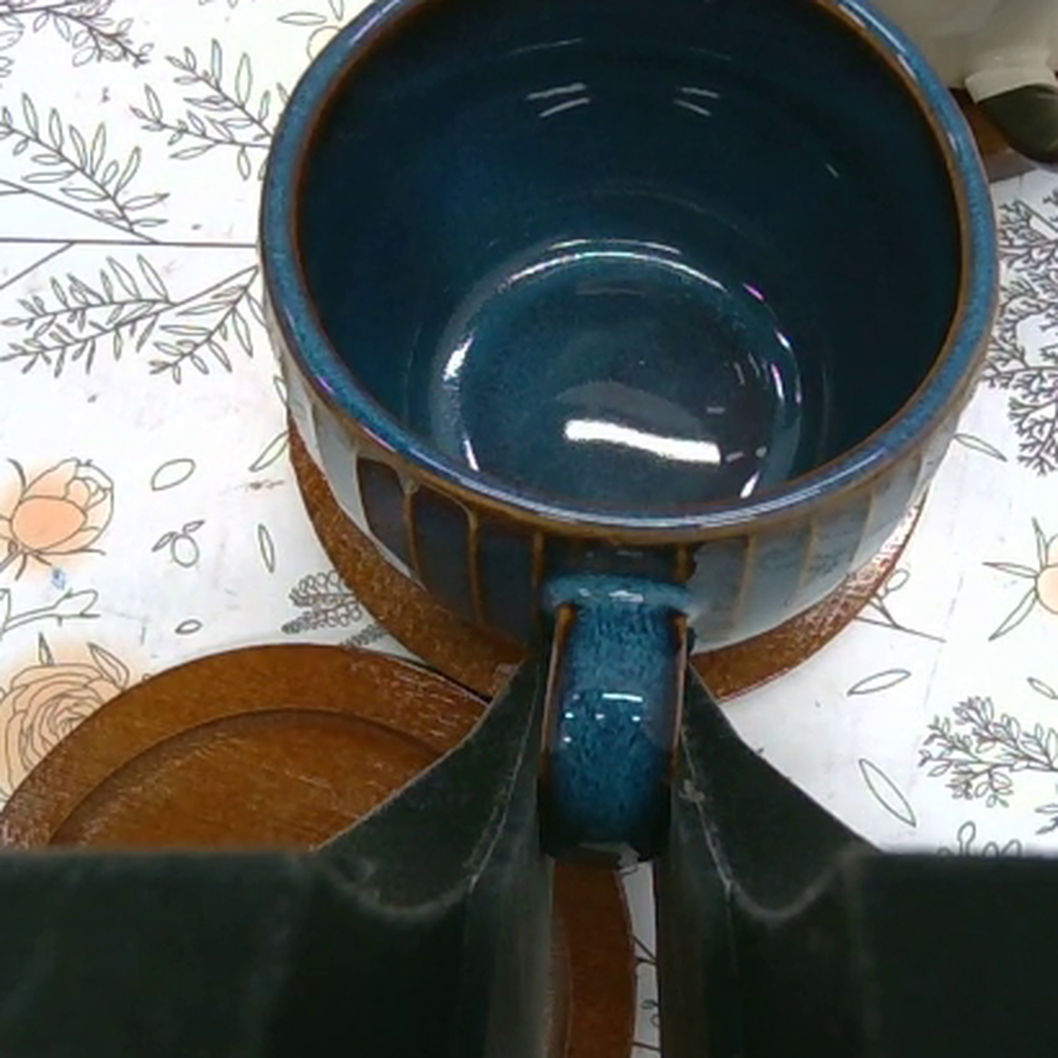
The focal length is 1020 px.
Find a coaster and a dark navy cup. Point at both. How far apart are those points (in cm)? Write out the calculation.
Coaster: at (269, 747), depth ≈ 16.4 cm
Dark navy cup: at (630, 220), depth ≈ 15.2 cm
Difference in the image plane ≈ 10.0 cm
Depth difference = 16.4 − 15.2 = 1.2 cm
Straight-line distance = √(difference in the image plane² + depth difference²) = √(10.0² + 1.2²) = 10.1 cm
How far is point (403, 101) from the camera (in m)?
0.120
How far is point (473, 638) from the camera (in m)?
0.164
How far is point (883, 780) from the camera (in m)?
0.172
